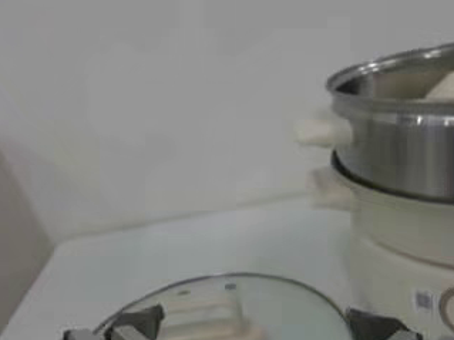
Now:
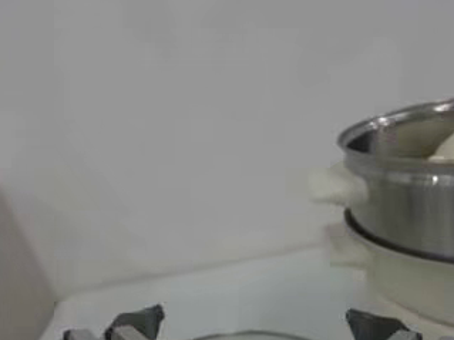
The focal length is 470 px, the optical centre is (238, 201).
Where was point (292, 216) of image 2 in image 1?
[283, 165]
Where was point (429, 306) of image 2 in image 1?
[410, 245]
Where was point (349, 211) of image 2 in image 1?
[335, 153]
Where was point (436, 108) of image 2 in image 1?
[426, 55]
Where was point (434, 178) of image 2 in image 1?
[419, 118]
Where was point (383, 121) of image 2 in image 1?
[373, 67]
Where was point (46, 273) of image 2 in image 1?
[39, 219]
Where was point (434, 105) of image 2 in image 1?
[424, 52]
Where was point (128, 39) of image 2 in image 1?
out of view
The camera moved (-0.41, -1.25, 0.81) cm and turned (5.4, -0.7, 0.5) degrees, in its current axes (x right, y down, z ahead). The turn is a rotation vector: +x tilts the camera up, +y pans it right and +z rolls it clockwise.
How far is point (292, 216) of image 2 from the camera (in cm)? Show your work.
Same point in image 1: (283, 165)
Lens distortion: small
With the camera's turn undone = (283, 165) rotated by (-5.4, 0.7, -0.5) degrees = (289, 209)
Disparity in y = 209 − 216 = -7 px, too small to triangulate
Depth by eye ≈ 73.3 cm
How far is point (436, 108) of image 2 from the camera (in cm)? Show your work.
Same point in image 1: (426, 55)
Lens distortion: small
With the camera's turn undone = (426, 55) rotated by (-5.4, 0.7, -0.5) degrees = (427, 100)
Disparity in x = 427 − 436 = -9 px, too small to triangulate
Depth by eye ≈ 50.8 cm
